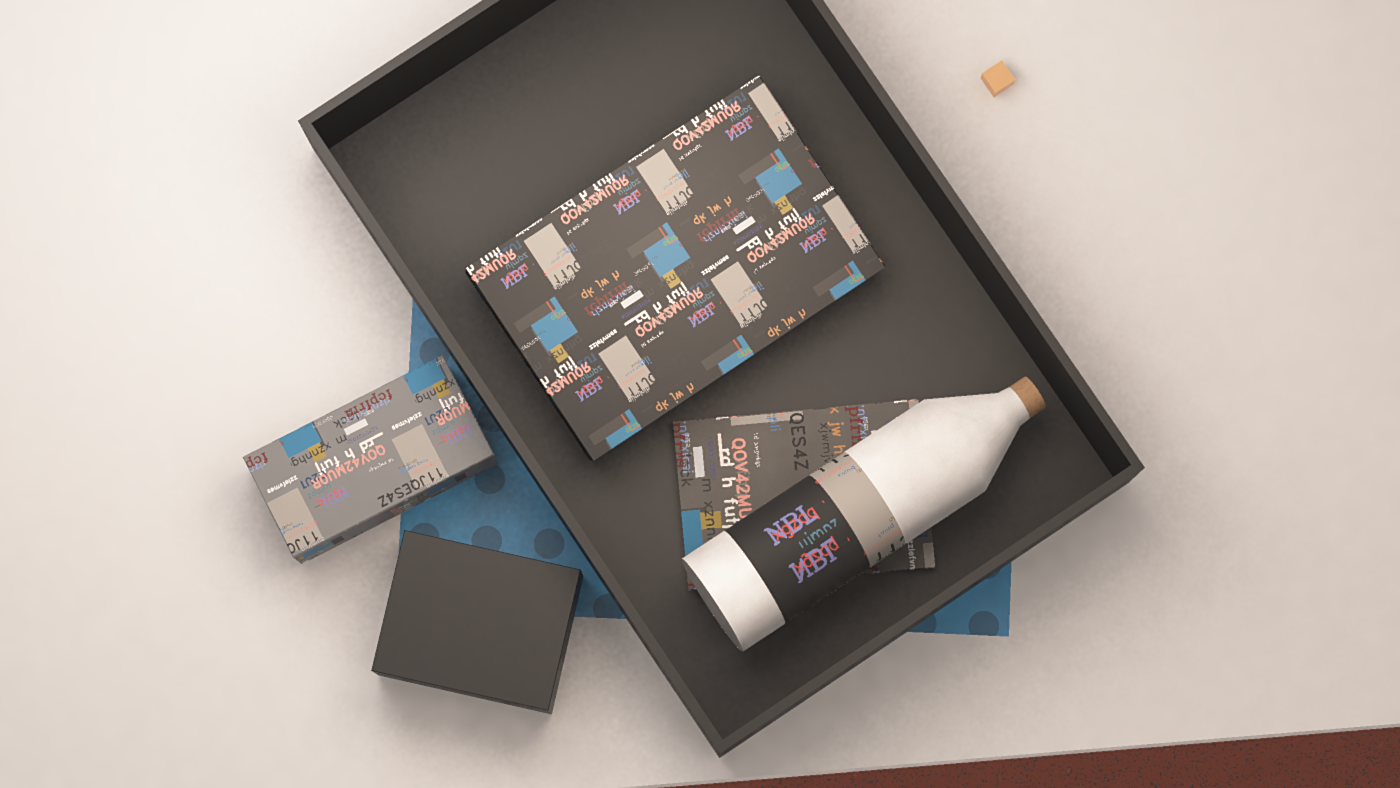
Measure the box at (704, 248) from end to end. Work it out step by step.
Real span ~ 28.3 cm
Endpoints: (527, 366), (821, 171)
Apparent span = sqrt((821 - 527)**2 + (366 - 171)**2) = 353 px
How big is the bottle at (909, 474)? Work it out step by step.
Real span ~ 31.8 cm
Endpoints: (708, 607), (1037, 390)
Apparent span = sqrt((1037 - 708)**2 + (607 - 390)**2) = 394 px
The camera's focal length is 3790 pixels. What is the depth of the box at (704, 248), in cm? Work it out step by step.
Distance = focal length * real span / apparent span = 3790 * 28.3 / 353 = 303.8 cm
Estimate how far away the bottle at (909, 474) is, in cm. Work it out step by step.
Distance = focal length * real span / apparent span = 3790 * 31.8 / 394 = 305.9 cm
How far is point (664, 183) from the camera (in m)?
3.034
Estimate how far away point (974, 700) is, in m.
3.059
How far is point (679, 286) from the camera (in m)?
3.033
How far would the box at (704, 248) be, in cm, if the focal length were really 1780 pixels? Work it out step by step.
Distance = focal length * real span / apparent span = 1780 * 28.3 / 353 = 142.7 cm
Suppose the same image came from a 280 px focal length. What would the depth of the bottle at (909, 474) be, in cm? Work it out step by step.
Distance = focal length * real span / apparent span = 280 * 31.8 / 394 = 22.6 cm
